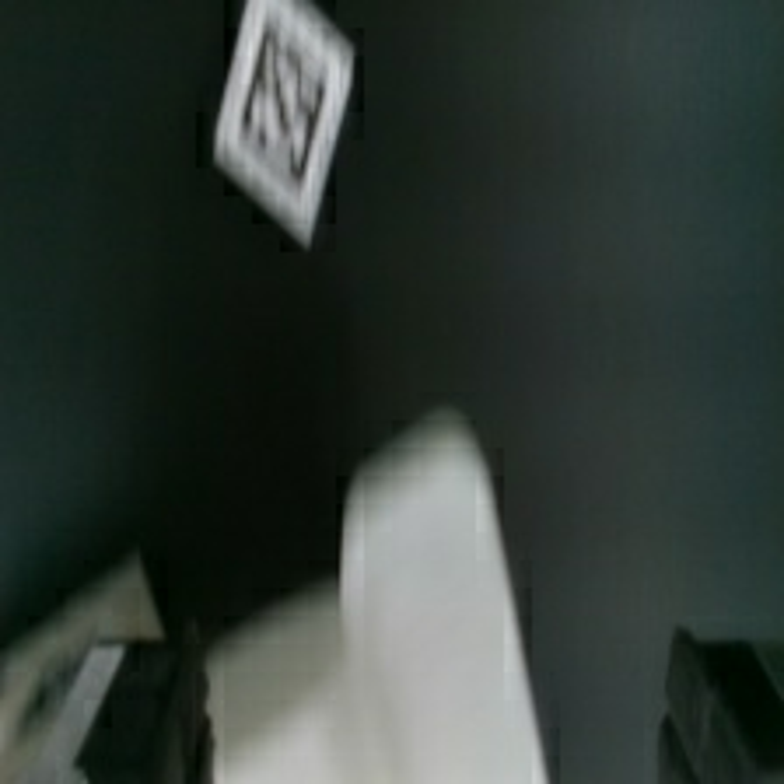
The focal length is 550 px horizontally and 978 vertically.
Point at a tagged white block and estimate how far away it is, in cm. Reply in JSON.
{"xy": [288, 78], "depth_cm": 16.0}
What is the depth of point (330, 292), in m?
0.200
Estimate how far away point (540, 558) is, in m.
0.223
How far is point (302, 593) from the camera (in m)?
0.217
